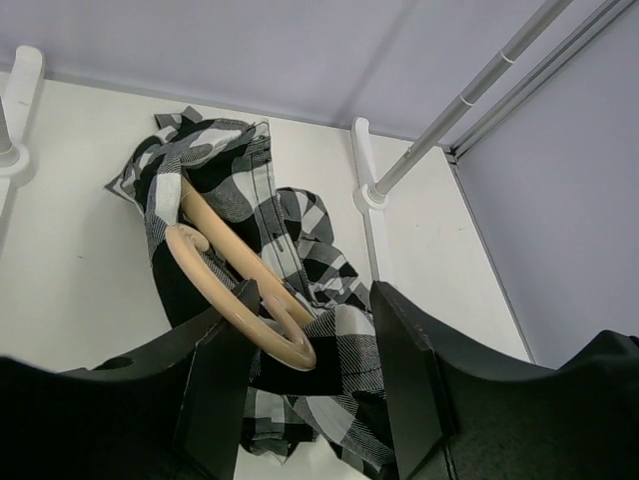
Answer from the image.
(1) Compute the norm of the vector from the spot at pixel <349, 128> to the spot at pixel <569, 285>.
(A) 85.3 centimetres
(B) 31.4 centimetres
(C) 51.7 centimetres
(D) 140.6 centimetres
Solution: (C)
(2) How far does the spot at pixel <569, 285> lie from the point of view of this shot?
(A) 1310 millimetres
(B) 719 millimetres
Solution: (B)
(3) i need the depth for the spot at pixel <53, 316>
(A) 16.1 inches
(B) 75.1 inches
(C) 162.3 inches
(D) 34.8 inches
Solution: (A)
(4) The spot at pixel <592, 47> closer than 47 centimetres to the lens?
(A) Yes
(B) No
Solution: (B)
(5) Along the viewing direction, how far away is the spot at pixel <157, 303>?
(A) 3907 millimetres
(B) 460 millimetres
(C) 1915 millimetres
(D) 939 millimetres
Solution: (B)
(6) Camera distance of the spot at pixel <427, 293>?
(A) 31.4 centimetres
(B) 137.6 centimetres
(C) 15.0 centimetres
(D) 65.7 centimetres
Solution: (D)
